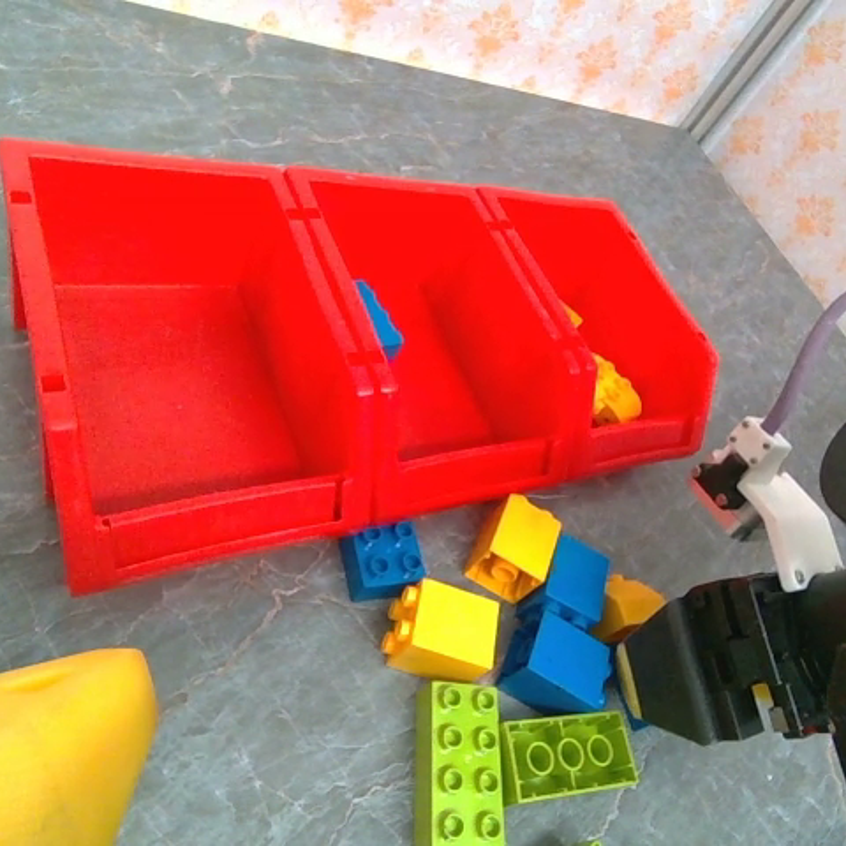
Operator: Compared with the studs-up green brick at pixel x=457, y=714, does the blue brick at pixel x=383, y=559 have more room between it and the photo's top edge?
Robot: No.
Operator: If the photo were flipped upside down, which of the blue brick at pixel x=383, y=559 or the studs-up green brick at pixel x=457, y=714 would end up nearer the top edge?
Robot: The studs-up green brick.
